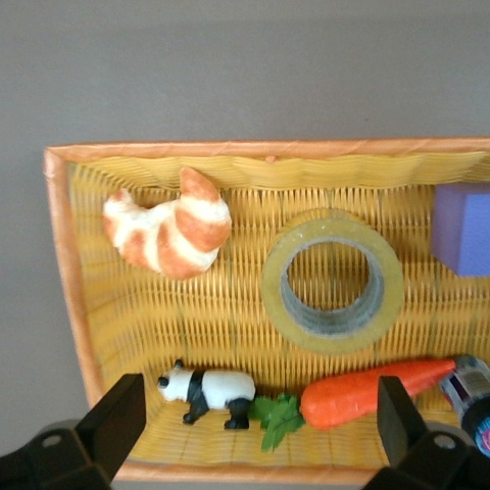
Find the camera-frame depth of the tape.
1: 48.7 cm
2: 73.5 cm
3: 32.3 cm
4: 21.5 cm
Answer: 3
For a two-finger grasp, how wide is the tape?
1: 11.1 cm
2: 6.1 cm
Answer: 1
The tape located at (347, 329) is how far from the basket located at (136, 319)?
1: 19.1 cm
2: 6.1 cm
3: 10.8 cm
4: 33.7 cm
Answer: 1
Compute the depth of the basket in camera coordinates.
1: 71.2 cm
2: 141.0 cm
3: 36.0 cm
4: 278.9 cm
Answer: 3
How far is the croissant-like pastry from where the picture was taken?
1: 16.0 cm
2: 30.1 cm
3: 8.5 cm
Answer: 2
